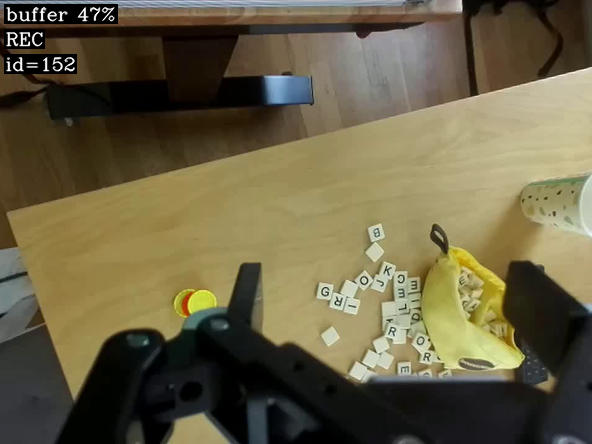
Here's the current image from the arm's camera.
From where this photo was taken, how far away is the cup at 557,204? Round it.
approximately 56 cm
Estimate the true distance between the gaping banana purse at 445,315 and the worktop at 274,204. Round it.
approximately 25 cm
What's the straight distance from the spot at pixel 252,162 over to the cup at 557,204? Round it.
approximately 38 cm
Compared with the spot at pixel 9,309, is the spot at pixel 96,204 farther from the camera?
no
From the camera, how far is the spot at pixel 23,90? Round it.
approximately 112 cm
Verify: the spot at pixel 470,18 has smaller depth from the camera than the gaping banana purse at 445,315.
no
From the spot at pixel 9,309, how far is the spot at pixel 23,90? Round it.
approximately 54 cm
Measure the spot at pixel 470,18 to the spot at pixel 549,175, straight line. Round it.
approximately 109 cm
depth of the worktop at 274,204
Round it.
approximately 54 cm
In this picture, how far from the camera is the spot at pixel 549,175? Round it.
approximately 63 cm
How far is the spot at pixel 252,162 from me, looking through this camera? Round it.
approximately 53 cm
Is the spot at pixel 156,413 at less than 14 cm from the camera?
yes
